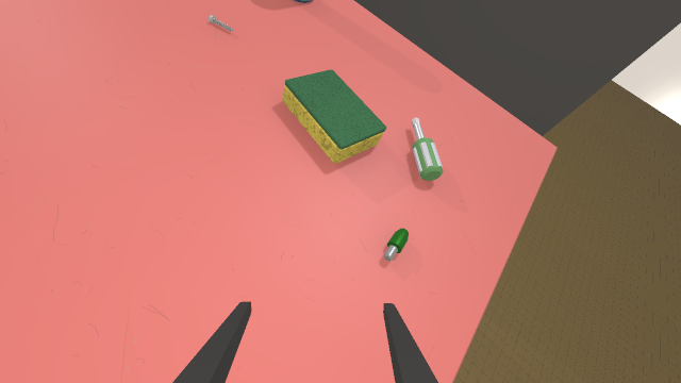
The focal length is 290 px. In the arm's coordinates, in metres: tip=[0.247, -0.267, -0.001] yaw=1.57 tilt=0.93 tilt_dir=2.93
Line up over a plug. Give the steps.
Plug: at (396, 244)
Spot straight below the gripper: (290, 334)
Gap right in the picture ≈ 0.088 m
Gap up in the picture ≈ 0.076 m
Picture right, in the arm's axes = (cos(yaw), sin(yaw)) = (cos(1.57), sin(1.57)) = (0.001, 1.000)
Picture up, in the arm's axes = (-sin(yaw), cos(yaw)) = (-1.000, 0.001)
Move = gap right × picture right + gap up × picture up = 0.088 × (0.001, 1.000) + 0.076 × (-1.000, 0.001) = (-0.076, 0.088) m
Goal = tip + move = (0.247, -0.267) + (-0.076, 0.088) = (0.171, -0.179) m
Distance to move = √((-0.076)² + 0.088²) = 0.116 m
Lined up to begin with (within 0.02 m)? 0.116 ≥ 0.02, so no
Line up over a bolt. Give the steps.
Bolt: at (215, 20)
Spot straight below the gripper: (290, 334)
Gap right in the picture ≈ -0.137 m
Gap up in the picture ≈ 0.370 m
Picture right, in the arm's axes = (cos(yaw), sin(yaw)) = (cos(1.57), sin(1.57)) = (0.001, 1.000)
Picture up, in the arm's axes = (-sin(yaw), cos(yaw)) = (-1.000, 0.001)
Move = gap right × picture right + gap up × picture up = -0.137 × (0.001, 1.000) + 0.370 × (-1.000, 0.001) = (-0.370, -0.137) m
Goal = tip + move = (0.247, -0.267) + (-0.370, -0.137) = (-0.123, -0.404) m
Distance to move = √((-0.370)² + (-0.137)²) = 0.395 m
Lined up to begin with (within 0.02 m)? 0.395 ≥ 0.02, so no
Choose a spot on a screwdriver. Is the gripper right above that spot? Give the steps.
Screwdriver: at (426, 154)
Spot straight below the gripper: (290, 334)
Gap right in the picture ≈ 0.132 m
Gap up in the picture ≈ 0.186 m
Picture right, in the arm's axes = (cos(yaw), sin(yaw)) = (cos(1.57), sin(1.57)) = (0.001, 1.000)
Picture up, in the arm's axes = (-sin(yaw), cos(yaw)) = (-1.000, 0.001)
Move = gap right × picture right + gap up × picture up = 0.132 × (0.001, 1.000) + 0.186 × (-1.000, 0.001) = (-0.186, 0.132) m
Goal = tip + move = (0.247, -0.267) + (-0.186, 0.132) = (0.061, -0.135) m
Distance to move = √((-0.186)² + 0.132²) = 0.228 m
Lined up (within 0.02 m)? 0.228 ≥ 0.02, so no
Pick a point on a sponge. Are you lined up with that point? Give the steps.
Sponge: at (332, 114)
Spot straight below the gripper: (290, 334)
Gap right in the picture ≈ 0.020 m
Gap up in the picture ≈ 0.211 m
Picture right, in the arm's axes = (cos(yaw), sin(yaw)) = (cos(1.57), sin(1.57)) = (0.001, 1.000)
Picture up, in the arm's axes = (-sin(yaw), cos(yaw)) = (-1.000, 0.001)
Move = gap right × picture right + gap up × picture up = 0.020 × (0.001, 1.000) + 0.211 × (-1.000, 0.001) = (-0.211, 0.020) m
Goal = tip + move = (0.247, -0.267) + (-0.211, 0.020) = (0.036, -0.247) m
Distance to move = √((-0.211)² + 0.020²) = 0.212 m
Lined up (within 0.02 m)? 0.212 ≥ 0.02, so no
